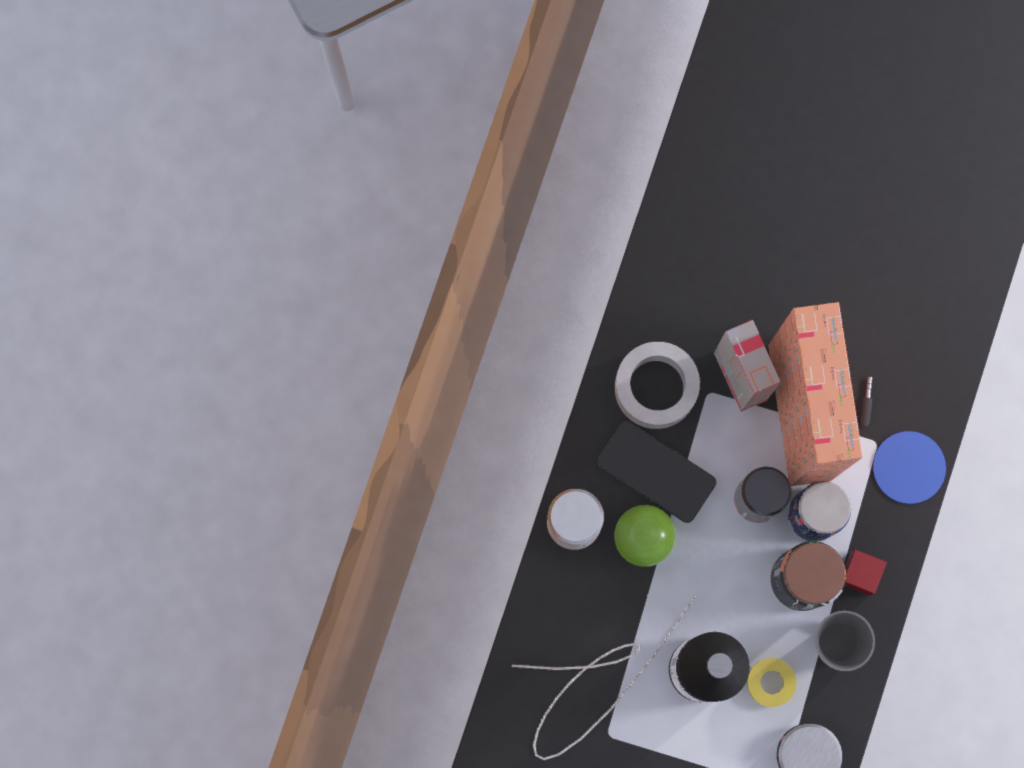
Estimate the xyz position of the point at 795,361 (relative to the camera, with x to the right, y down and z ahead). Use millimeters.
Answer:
(362, -29, 2947)

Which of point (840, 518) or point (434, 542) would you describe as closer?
point (840, 518)

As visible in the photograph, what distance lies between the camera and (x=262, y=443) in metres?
3.917

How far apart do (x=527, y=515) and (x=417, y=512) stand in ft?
1.039

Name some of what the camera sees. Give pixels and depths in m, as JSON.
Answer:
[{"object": "phone", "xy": [656, 471], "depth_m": 3.168}]

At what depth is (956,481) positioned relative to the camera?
12.804 feet

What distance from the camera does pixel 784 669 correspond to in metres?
3.119

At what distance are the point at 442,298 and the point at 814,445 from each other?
0.503 m

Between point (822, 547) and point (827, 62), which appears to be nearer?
point (822, 547)

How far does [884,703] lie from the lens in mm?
3852

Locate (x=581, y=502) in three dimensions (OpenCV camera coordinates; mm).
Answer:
(92, 157, 3061)

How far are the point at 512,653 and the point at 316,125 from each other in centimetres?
122.5

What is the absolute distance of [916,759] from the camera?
12.594 feet

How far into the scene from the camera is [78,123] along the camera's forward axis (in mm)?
3996

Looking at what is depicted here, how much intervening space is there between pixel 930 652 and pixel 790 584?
93.7 centimetres

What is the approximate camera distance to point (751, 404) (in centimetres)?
314.4

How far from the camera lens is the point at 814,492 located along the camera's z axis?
304.9cm

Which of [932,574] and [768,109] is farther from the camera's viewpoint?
[932,574]
